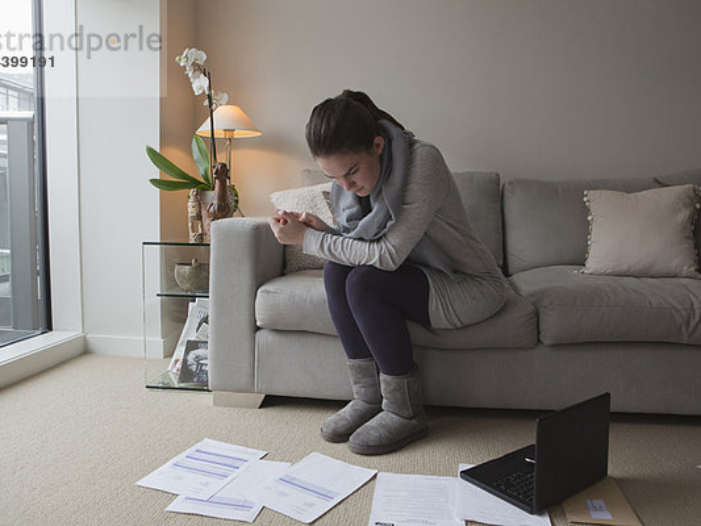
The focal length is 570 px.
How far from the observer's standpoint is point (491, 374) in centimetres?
170

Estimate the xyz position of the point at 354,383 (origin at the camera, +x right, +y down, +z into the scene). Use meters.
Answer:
(0.01, 0.35, 1.66)

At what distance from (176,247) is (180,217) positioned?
0.69 meters

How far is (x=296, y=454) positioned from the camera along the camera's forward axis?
1493mm

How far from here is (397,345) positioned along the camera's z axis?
1546 millimetres

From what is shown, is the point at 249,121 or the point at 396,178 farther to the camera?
the point at 249,121

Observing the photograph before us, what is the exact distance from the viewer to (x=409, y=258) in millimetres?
1650

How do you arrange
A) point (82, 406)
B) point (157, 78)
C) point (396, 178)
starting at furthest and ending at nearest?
point (157, 78)
point (82, 406)
point (396, 178)

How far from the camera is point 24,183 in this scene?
244 centimetres

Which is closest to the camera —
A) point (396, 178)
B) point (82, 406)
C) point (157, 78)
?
point (396, 178)

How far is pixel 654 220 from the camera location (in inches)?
79.1

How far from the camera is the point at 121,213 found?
8.17 ft

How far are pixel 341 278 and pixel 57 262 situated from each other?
1.54 m

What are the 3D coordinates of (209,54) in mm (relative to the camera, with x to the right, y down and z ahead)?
(-683, -1013, 2807)

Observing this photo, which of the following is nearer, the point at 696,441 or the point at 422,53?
the point at 696,441

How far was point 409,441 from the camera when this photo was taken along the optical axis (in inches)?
61.0

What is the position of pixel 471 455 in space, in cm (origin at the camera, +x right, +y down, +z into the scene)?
(31, 50, 149)

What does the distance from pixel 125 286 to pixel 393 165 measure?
60.1 inches

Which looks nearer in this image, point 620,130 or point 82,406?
point 82,406

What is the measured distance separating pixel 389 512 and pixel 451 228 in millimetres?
746

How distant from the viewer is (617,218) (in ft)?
6.81

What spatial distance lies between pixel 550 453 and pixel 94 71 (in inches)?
90.9

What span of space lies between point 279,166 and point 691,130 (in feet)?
6.21
